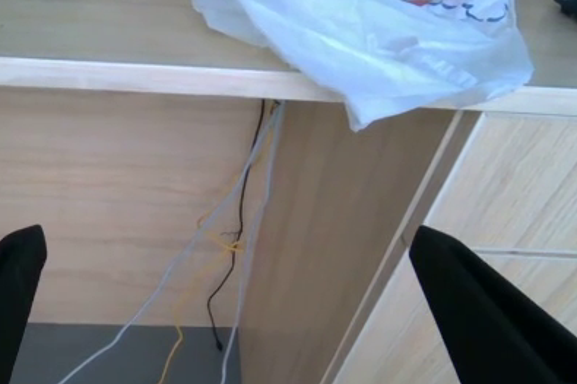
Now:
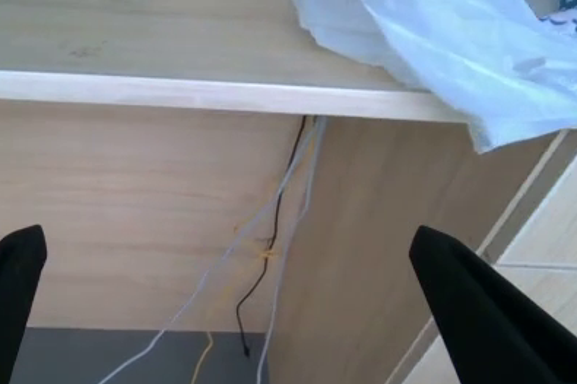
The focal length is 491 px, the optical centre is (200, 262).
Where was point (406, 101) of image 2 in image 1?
[291, 81]
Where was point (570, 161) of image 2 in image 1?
[465, 143]
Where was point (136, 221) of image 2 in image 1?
[102, 214]
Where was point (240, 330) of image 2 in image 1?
[211, 325]
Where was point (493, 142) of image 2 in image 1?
[361, 120]
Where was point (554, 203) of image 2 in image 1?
[456, 186]
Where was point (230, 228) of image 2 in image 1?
[196, 221]
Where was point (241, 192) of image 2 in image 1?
[205, 184]
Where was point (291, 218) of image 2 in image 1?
[255, 211]
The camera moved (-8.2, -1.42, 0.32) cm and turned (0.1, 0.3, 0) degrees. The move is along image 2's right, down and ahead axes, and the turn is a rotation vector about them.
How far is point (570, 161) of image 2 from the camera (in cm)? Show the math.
Match in image 1: (465, 143)
Lens distortion: small
Without the rotation = (465, 143) rotated by (-0.1, -0.3, 0) degrees = (462, 144)
Parallax in x = 462 - 570 = -108 px
Pixels from centre = 462 - 200 = 262 px
Depth = (focal length * move right - pixels from centre * move ahead) / parallax = (491 * (-8.2) - 262 * 0.32) / (-108) = (-4026.2 - 83.84) / (-108) = -4110.04 / (-108) = 38.1 cm
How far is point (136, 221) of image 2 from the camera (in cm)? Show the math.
Match in image 1: (102, 214)
Lens distortion: small
Without the rotation = (102, 214) rotated by (-0.1, -0.3, 0) degrees = (99, 215)
Parallax in x = 99 - 136 = -37 px
Pixels from centre = 99 - 200 = -101 px
Depth = (focal length * move right - pixels from centre * move ahead) / parallax = (491 * (-8.2) - (-101) * 0.32) / (-37) = (-4026.2 - (-32.32)) / (-37) = -3993.88 / (-37) = 107.9 cm
